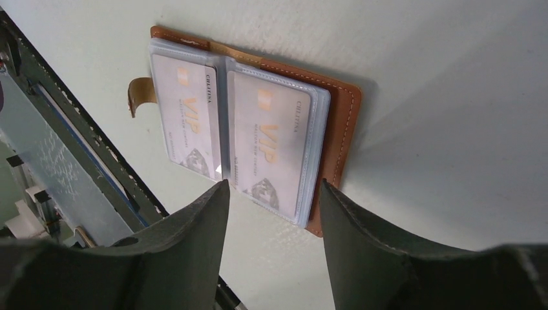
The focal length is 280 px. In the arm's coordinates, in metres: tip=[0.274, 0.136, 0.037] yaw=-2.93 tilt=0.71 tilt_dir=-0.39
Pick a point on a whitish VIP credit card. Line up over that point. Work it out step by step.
Whitish VIP credit card: at (185, 80)
Going straight down, the gripper lands at: (290, 172)
Offset right in the image ≈ -0.077 m
Offset up in the image ≈ 0.043 m
Image right, in the arm's axes = (cos(yaw), sin(yaw)) = (cos(-2.93), sin(-2.93)) = (-0.978, -0.210)
Image up, in the arm's axes = (-sin(yaw), cos(yaw)) = (0.210, -0.978)
Move = offset right × image right + offset up × image up = -0.077 × (-0.978, -0.210) + 0.043 × (0.210, -0.978) = (0.084, -0.026) m
New position = tip + move = (0.274, 0.136) + (0.084, -0.026) = (0.358, 0.110) m
Length of the move = √(0.084² + (-0.026)²) = 0.088 m
Lined up to begin with (within 0.02 m)? 0.088 ≥ 0.02, so no
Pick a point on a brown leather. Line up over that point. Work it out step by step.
Brown leather: at (345, 93)
Going straight down, the gripper lands at: (290, 172)
Offset right in the image ≈ 0.025 m
Offset up in the image ≈ 0.050 m
Image right, in the arm's axes = (cos(yaw), sin(yaw)) = (cos(-2.93), sin(-2.93)) = (-0.978, -0.210)
Image up, in the arm's axes = (-sin(yaw), cos(yaw)) = (0.210, -0.978)
Move = offset right × image right + offset up × image up = 0.025 × (-0.978, -0.210) + 0.050 × (0.210, -0.978) = (-0.014, -0.054) m
New position = tip + move = (0.274, 0.136) + (-0.014, -0.054) = (0.260, 0.082) m
Length of the move = √((-0.014)² + (-0.054)²) = 0.056 m
Lined up to begin with (within 0.02 m)? 0.056 ≥ 0.02, so no
